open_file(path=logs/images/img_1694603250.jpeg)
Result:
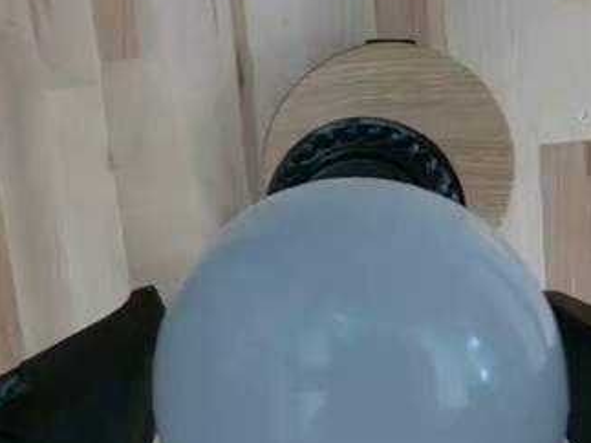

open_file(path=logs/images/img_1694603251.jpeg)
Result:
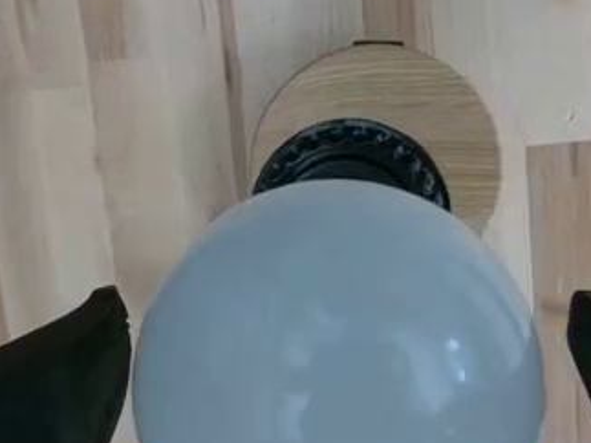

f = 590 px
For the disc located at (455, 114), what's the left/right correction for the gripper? Right: 2.8 inches
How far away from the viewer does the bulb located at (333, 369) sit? 3.2 inches
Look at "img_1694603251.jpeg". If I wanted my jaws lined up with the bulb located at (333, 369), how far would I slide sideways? Left: 0.2 inches
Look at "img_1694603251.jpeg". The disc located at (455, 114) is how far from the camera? 12.5 inches
